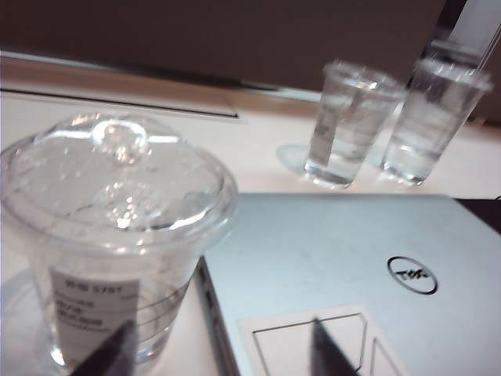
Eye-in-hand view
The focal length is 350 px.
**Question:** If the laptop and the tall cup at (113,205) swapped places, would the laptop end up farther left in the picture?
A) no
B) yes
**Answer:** B)

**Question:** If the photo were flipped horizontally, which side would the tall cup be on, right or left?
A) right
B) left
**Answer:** A)

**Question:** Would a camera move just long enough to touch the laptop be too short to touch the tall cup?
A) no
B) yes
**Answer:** A)

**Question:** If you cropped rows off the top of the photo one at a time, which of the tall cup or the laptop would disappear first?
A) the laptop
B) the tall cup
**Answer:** B)

